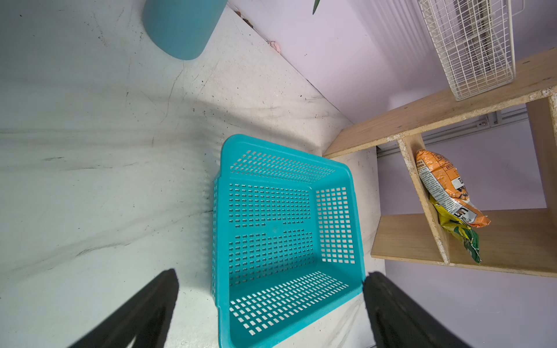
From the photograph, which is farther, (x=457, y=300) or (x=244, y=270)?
(x=457, y=300)

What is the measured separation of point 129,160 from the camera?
0.272 meters

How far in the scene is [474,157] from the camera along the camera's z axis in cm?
71.6

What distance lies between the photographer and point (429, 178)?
459 mm

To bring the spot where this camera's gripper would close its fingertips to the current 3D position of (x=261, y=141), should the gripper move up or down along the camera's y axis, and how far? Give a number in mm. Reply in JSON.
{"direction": "up", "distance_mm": 94}

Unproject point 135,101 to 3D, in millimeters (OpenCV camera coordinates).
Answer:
(-208, -98, 290)

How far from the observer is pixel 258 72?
481 mm

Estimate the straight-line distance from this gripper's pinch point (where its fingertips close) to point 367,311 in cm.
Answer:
4.5

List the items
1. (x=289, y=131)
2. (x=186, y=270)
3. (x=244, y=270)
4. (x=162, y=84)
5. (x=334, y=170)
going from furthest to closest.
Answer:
(x=289, y=131) → (x=334, y=170) → (x=244, y=270) → (x=162, y=84) → (x=186, y=270)

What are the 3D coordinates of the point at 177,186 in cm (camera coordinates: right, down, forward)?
(-15.3, 2.2, 30.8)

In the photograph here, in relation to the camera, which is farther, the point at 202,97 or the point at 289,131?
the point at 289,131

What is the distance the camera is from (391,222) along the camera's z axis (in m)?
0.762

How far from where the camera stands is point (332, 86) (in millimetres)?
630

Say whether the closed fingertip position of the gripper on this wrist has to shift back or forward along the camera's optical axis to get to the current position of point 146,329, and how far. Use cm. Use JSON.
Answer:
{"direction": "back", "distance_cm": 2.1}

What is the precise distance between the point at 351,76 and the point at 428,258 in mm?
558

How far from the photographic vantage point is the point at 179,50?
32.8cm

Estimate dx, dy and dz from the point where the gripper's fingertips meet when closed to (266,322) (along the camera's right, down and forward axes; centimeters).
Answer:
(-1.1, 14.4, 17.3)

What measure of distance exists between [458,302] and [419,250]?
0.233 meters

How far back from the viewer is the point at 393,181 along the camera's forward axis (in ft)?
2.895

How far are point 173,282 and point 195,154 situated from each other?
0.894 ft

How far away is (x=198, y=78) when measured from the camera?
0.368m

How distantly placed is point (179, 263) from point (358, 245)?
0.362 m

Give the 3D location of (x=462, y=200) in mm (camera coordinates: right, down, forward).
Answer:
(415, 60, 430)

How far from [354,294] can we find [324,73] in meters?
0.545

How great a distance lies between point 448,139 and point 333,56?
62.7 cm

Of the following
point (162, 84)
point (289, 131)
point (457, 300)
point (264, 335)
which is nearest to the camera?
point (264, 335)

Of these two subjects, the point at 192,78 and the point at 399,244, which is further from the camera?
the point at 399,244
